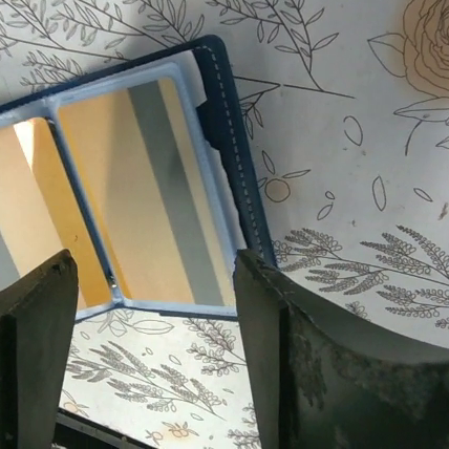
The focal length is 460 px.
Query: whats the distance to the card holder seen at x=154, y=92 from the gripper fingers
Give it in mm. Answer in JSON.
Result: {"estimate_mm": 55}
